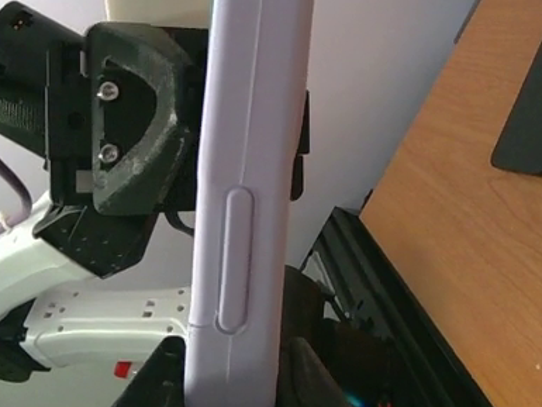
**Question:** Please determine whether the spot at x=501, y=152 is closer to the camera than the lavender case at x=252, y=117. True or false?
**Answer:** false

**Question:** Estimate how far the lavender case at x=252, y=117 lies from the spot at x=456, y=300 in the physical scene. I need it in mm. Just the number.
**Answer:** 410

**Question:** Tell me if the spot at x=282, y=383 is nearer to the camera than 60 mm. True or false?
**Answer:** false

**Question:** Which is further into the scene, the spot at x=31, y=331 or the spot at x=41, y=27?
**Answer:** spot at x=31, y=331

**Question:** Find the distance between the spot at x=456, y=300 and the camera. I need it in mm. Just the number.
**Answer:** 440

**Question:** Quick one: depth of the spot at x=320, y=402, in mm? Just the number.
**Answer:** 70

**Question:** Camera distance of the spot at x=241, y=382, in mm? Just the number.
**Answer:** 71

